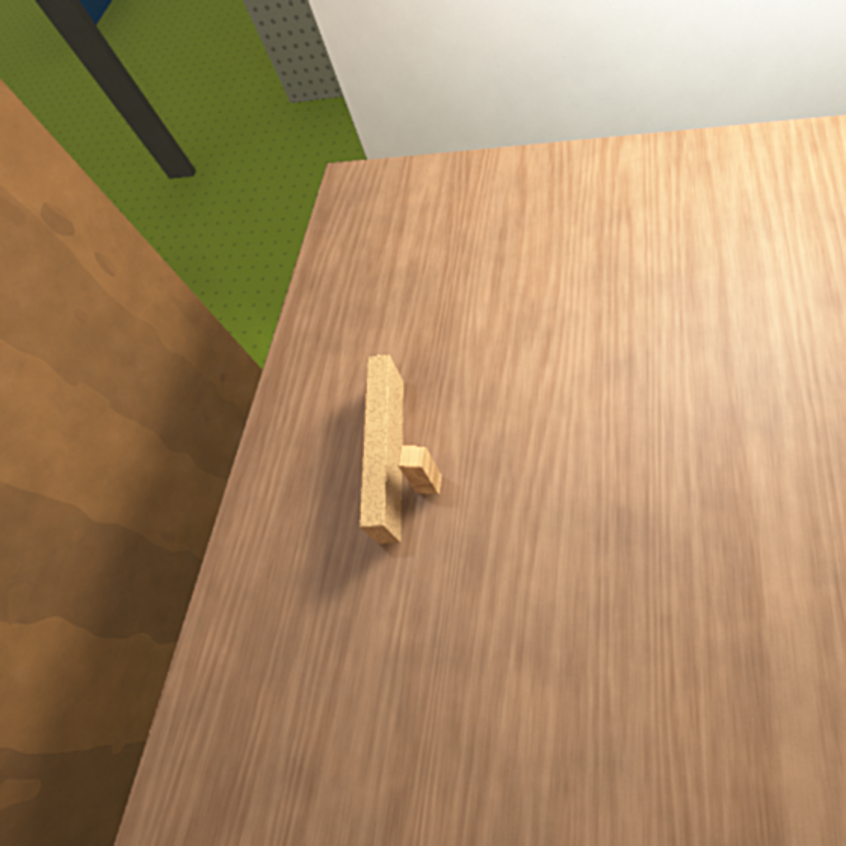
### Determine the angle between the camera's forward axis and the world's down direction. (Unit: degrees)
30

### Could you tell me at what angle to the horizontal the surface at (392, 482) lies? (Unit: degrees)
89

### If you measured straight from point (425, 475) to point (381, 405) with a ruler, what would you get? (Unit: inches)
2.8

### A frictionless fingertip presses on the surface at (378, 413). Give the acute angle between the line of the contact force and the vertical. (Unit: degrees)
1

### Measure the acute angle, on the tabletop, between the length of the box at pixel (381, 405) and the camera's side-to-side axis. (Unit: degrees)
90

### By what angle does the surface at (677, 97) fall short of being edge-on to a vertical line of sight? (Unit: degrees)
0

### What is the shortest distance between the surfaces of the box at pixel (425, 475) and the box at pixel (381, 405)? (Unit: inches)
0.5

